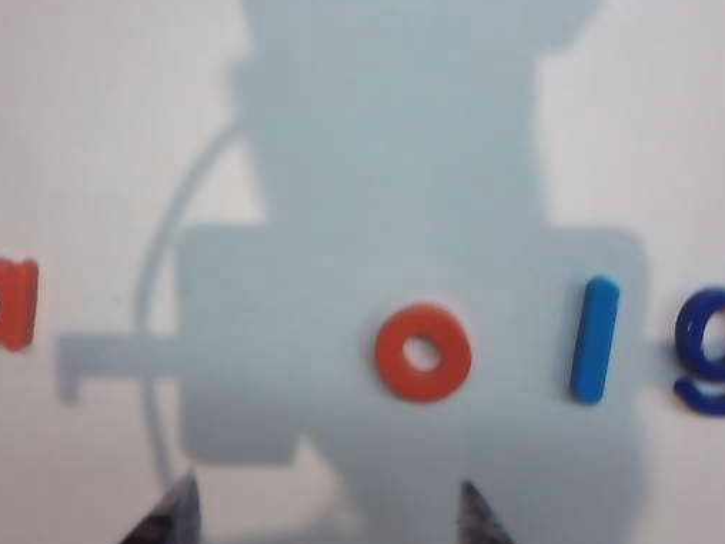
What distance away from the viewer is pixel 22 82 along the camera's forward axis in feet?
0.54

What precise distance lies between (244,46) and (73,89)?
1.74 inches

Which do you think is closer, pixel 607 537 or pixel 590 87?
pixel 590 87

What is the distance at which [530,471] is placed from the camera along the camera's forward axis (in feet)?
0.57

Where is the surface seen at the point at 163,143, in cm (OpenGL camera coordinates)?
(-5.0, 3.2, -16.4)

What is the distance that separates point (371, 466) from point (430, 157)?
8.4 cm

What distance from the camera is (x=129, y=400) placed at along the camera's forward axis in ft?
0.58

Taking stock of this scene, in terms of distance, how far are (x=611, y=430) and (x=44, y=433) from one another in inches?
5.96

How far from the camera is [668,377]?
168 millimetres

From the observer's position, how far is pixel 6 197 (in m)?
0.17

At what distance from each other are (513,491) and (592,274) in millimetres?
62

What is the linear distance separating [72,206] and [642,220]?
0.475 feet

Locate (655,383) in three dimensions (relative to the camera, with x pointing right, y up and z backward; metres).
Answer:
(0.077, -0.029, -0.169)

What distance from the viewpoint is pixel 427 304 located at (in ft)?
0.55

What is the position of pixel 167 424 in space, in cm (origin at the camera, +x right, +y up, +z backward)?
(-5.2, -4.1, -17.9)

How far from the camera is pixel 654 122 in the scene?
156 millimetres

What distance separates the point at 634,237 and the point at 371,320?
0.230 feet

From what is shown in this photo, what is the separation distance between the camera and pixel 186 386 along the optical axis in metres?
0.18

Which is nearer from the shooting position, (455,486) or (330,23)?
(330,23)

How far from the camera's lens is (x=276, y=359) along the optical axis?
0.569 ft
